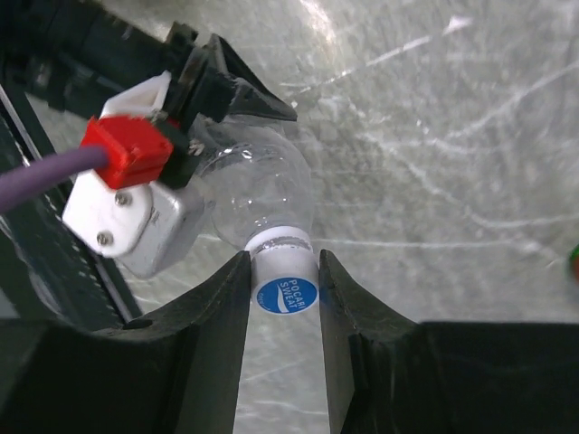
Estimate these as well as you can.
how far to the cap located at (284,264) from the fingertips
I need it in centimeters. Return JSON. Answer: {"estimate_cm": 1.0}
